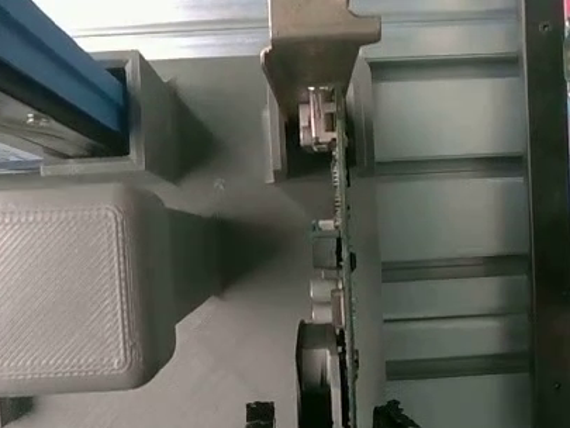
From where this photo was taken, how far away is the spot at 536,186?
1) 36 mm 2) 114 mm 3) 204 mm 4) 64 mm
3
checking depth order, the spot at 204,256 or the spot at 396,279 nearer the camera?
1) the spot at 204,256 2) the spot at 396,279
1
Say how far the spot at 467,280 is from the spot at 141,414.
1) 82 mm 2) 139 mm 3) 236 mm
2
